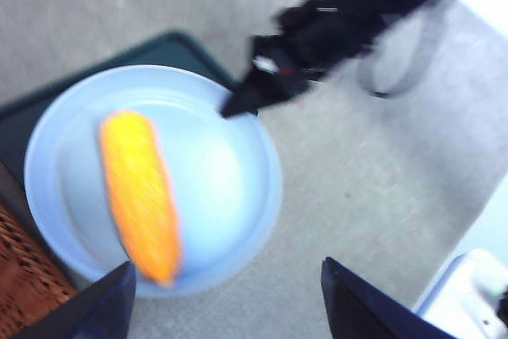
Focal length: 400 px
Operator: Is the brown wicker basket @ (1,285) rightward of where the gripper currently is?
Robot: No.
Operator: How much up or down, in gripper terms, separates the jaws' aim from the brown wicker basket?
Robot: 127 mm down.
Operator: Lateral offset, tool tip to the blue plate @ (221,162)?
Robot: 9 mm to the left.
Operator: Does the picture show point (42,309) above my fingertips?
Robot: No.
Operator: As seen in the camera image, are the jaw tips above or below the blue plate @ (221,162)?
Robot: Below.
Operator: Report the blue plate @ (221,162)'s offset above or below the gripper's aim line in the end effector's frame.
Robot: 61 mm down.
